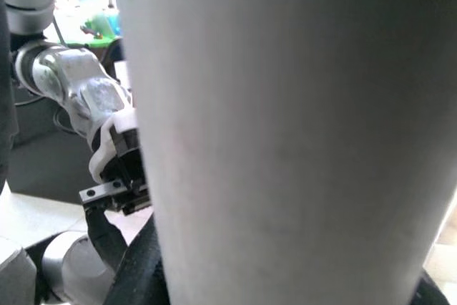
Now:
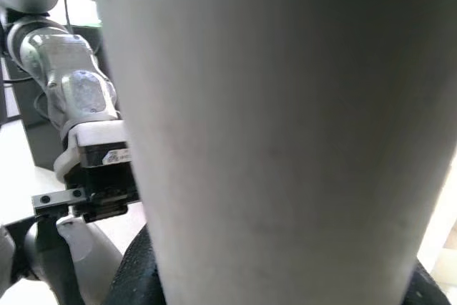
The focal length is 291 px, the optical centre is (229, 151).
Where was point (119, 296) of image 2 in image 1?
on the gripper
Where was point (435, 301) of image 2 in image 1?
on the gripper
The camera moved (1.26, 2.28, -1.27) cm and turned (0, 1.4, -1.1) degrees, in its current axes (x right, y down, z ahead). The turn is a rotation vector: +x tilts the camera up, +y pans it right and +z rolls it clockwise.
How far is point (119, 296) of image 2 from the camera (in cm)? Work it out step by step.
In image 1: it moves with the camera, so can't triangulate
Depth ≈ 6.1 cm
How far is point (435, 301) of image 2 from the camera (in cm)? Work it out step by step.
In image 1: it moves with the camera, so can't triangulate
Depth ≈ 6.3 cm
